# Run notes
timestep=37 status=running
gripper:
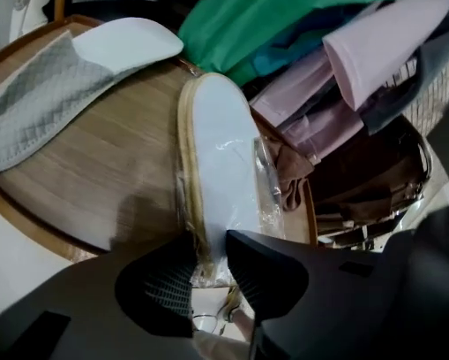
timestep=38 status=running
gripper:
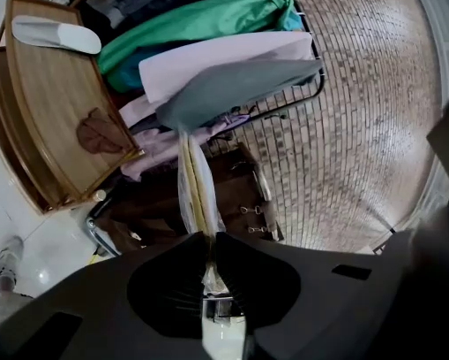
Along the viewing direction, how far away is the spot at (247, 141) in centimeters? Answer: about 79.9cm
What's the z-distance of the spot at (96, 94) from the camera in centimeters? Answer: about 25.3cm
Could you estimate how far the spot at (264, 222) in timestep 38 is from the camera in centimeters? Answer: about 44.8cm
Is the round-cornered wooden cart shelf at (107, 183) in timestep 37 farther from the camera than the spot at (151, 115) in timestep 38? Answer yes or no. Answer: no
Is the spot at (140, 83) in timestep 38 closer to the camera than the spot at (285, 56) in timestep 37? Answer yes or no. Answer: no
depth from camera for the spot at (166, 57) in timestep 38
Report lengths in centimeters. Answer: about 21.9cm
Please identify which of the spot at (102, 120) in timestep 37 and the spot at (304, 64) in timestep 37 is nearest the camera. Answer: the spot at (102, 120) in timestep 37
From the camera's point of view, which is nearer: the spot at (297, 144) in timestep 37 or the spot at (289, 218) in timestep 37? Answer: the spot at (289, 218) in timestep 37
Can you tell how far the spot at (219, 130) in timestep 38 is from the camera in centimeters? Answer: about 44.6cm
